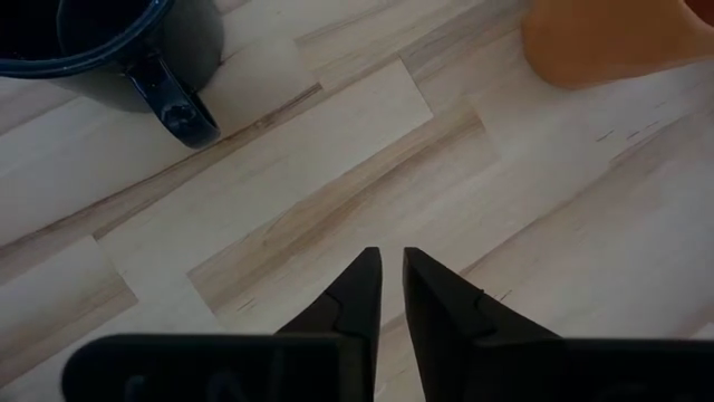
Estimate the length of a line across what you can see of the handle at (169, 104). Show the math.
True size ≈ 1.7 cm
Endpoints: (156, 115), (190, 89)
Size in pixels = √((190 - 156)² + (115 - 89)²) = 43 px
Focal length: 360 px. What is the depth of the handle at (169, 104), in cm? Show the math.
Depth = focal length × true size / size in pixels = 360 × 1.7 / 43 = 14.2 cm
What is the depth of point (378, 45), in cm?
22.2
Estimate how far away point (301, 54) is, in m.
0.215
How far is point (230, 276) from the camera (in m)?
0.211
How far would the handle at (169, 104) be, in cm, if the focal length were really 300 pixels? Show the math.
Depth = focal length × true size / size in pixels = 300 × 1.7 / 43 = 11.9 cm
